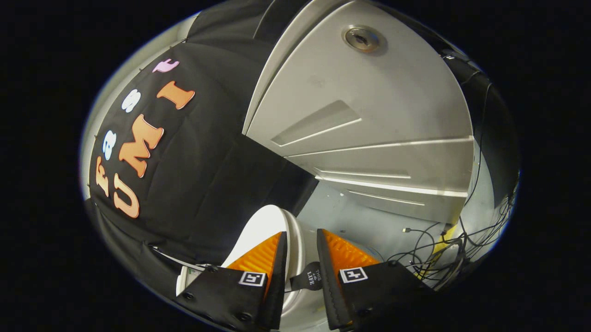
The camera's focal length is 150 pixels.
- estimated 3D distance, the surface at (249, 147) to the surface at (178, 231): 80.7 cm
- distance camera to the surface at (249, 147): 80.3 cm
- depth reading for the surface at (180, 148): 64.6 cm
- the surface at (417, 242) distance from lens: 22.7 cm
